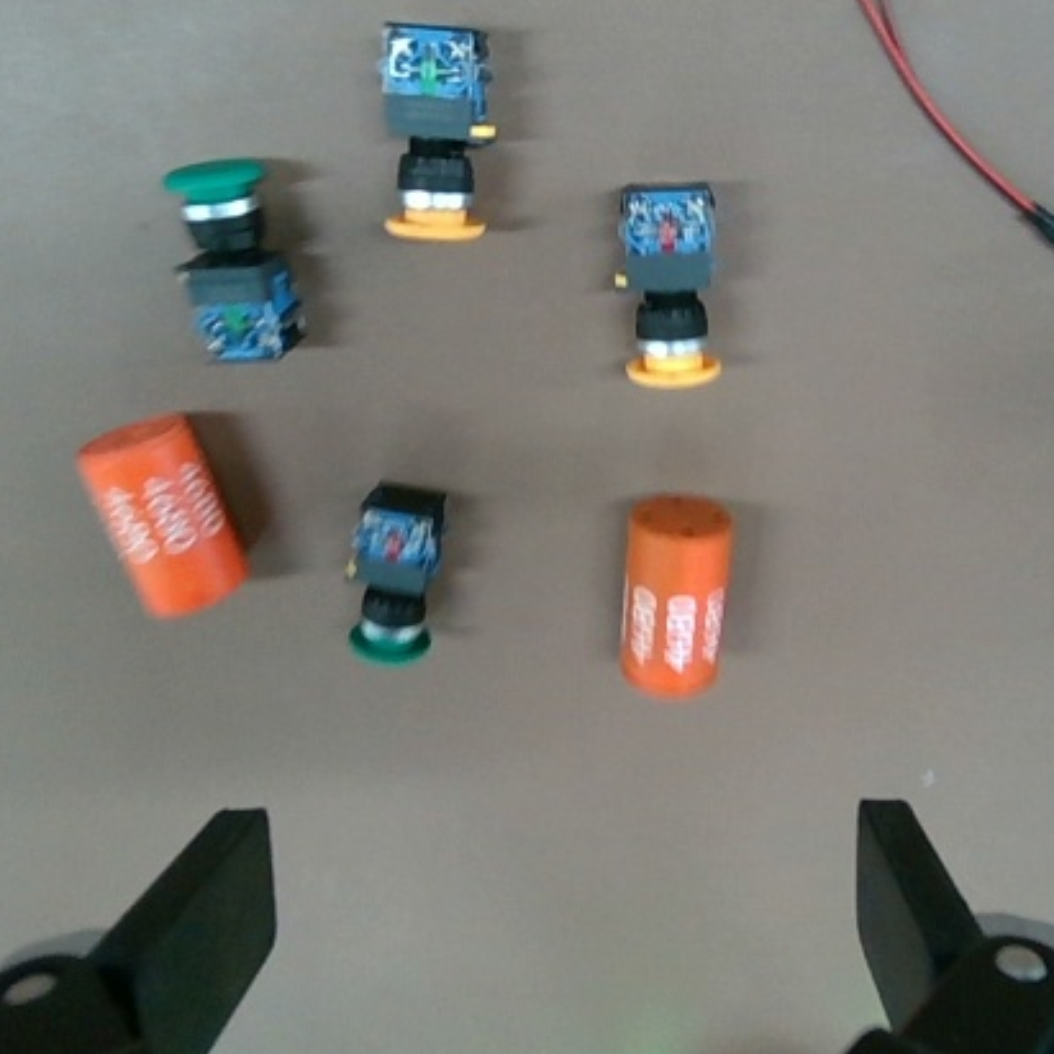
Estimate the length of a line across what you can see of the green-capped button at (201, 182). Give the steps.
Real size ≈ 3.5 cm
Edges: (165, 182), (260, 182)
Size in pixels = 260 − 165 = 95 px
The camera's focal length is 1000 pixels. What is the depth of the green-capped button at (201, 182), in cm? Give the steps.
Depth = focal length × real size / size in pixels = 1000 × 3.5 / 95 = 36.8 cm
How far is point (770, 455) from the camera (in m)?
0.442
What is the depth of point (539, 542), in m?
0.467
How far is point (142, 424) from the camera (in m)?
0.449
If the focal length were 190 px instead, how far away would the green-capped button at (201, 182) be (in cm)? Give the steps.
Depth = focal length × real size / size in pixels = 190 × 3.5 / 95 = 7.0 cm
